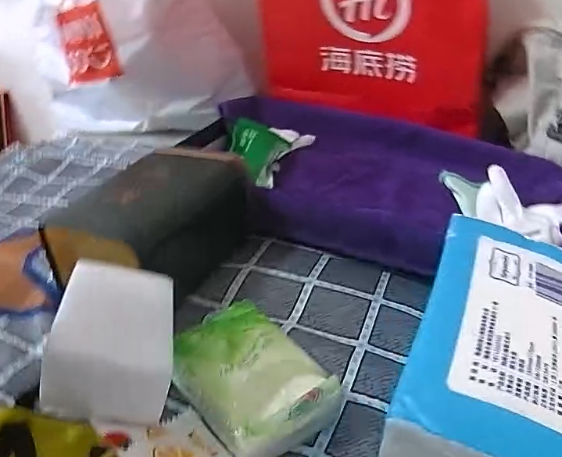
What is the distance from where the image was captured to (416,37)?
17.16 inches

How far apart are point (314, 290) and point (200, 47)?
1.050 ft

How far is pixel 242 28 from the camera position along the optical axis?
1.975ft

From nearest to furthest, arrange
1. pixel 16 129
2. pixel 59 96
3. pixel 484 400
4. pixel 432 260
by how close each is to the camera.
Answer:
pixel 484 400 < pixel 432 260 < pixel 59 96 < pixel 16 129

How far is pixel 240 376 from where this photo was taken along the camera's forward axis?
0.655ft

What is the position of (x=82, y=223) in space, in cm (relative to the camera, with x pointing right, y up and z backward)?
(-10.8, 0.6, -25.1)

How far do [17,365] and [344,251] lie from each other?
218 millimetres

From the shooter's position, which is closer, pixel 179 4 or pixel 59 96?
pixel 179 4

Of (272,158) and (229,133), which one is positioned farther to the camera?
(229,133)

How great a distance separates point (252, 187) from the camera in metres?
0.332

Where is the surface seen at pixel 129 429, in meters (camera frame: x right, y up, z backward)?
(-0.058, -0.077, -0.168)

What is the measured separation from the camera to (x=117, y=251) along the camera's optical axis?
0.783ft

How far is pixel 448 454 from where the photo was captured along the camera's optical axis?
148 millimetres

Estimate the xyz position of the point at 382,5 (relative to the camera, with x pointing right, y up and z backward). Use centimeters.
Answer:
(10.7, 22.2, -43.2)

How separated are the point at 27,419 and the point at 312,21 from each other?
17.42 inches

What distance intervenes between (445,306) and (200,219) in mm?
147

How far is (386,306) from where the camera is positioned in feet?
0.936

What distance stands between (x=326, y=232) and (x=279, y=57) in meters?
0.268

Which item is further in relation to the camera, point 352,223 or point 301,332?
point 352,223

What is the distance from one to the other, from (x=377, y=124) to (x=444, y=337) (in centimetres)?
33.5

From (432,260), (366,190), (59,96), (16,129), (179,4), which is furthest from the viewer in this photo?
(16,129)

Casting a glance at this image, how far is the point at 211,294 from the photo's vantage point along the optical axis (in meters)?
0.294

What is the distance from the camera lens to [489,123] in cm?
47.6
